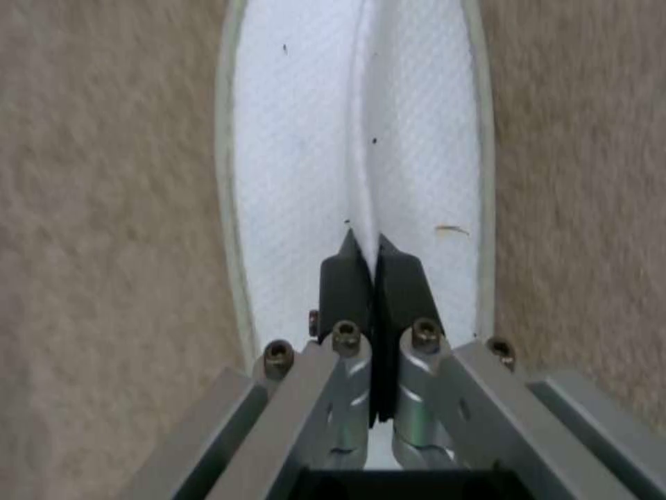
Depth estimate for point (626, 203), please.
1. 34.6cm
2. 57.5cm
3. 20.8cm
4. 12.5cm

4. 12.5cm

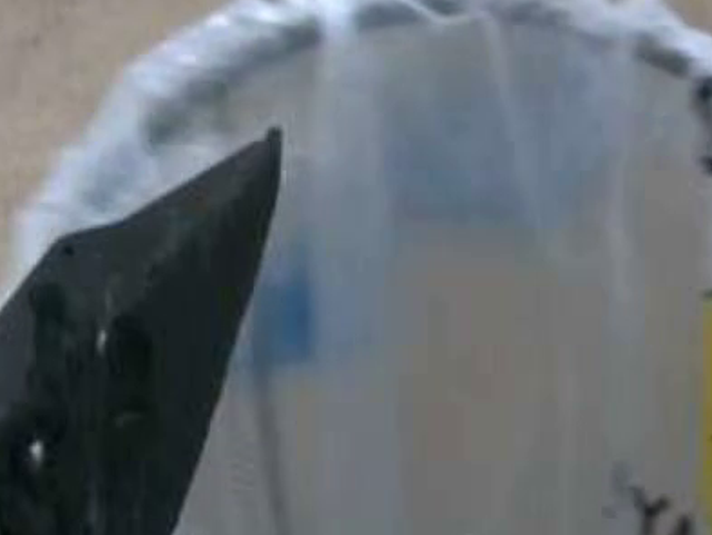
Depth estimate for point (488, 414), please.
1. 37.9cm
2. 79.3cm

1. 37.9cm

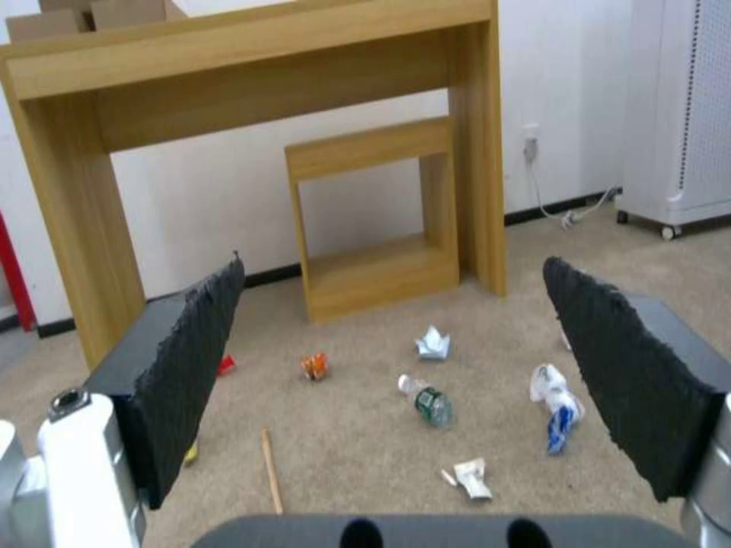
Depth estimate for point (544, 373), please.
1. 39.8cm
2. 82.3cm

2. 82.3cm

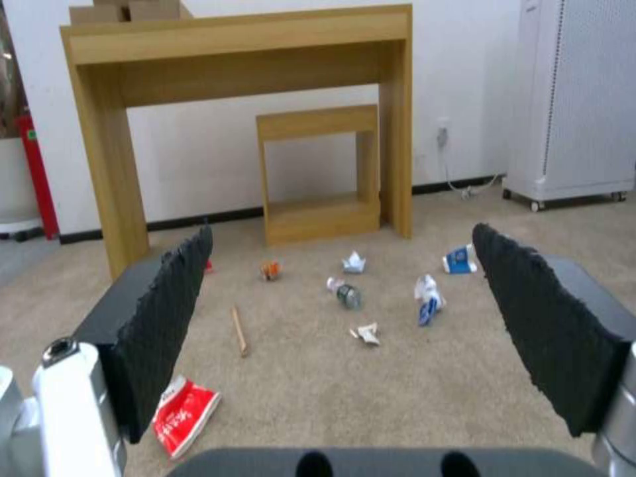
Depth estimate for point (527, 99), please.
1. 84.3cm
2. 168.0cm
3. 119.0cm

2. 168.0cm

